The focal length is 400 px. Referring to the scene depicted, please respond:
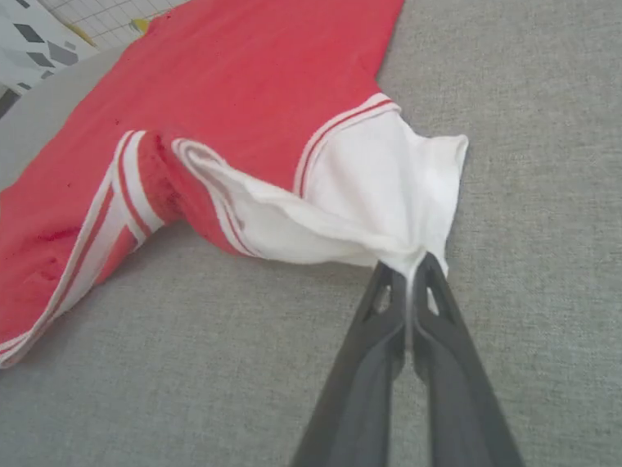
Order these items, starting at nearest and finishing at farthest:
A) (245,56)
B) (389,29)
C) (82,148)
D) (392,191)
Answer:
(392,191) < (389,29) < (245,56) < (82,148)

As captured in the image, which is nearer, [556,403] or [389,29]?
[556,403]

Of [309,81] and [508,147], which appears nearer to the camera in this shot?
[508,147]

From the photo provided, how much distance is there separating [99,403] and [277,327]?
0.109 m

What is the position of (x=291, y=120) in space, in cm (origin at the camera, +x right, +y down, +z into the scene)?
(-1.0, -6.4, 23.3)

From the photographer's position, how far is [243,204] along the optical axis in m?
0.163

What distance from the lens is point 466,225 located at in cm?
15.9

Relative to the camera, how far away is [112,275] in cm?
26.6

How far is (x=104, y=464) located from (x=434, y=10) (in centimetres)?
30.5

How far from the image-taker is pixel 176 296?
23.0 cm

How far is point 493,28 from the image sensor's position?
206 mm

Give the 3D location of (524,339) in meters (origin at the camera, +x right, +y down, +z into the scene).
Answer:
(0.073, 0.037, 0.129)

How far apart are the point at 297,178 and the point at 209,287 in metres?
0.073

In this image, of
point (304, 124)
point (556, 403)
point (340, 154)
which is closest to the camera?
point (556, 403)

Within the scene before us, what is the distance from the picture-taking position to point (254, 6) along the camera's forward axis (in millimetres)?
351

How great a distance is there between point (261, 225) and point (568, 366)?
0.390 ft

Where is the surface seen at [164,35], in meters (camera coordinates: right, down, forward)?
(-0.143, -0.197, 0.430)

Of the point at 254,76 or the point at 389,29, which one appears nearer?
the point at 389,29

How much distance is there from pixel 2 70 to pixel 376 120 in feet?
5.746

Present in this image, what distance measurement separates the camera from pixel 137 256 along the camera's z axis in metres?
0.262

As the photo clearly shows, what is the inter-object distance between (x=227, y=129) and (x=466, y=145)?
0.498 ft

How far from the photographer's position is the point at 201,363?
0.202 meters

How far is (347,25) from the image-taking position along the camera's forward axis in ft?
0.865
